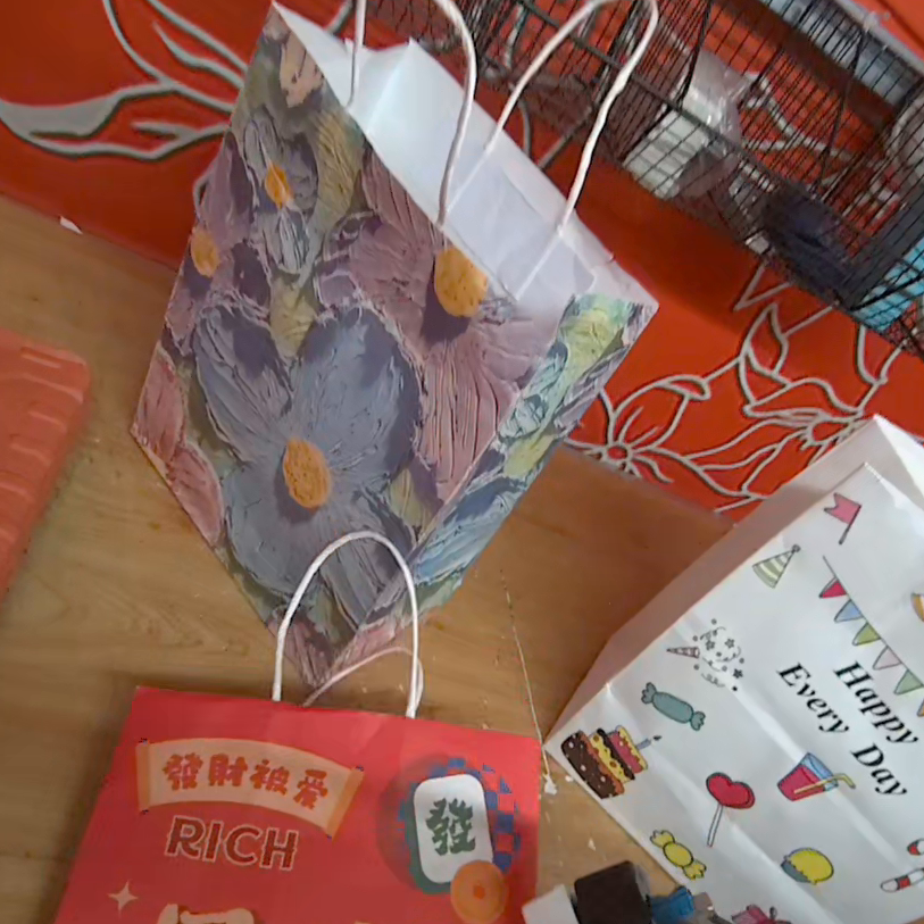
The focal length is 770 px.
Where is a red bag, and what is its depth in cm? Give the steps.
Location: (300, 874)
Endpoints: (70, 874), (535, 885)
Span in pixels = sqrt((535 - 70)^2 + (885 - 874)^2) = 465 px
Physical span: about 20.5 cm
Distance from the camera = focal length * physical span / span in pixels = 770 * 20.5 / 465 = 33.9 cm
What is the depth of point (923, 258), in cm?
52.2
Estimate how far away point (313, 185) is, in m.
0.35
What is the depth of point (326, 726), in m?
0.37
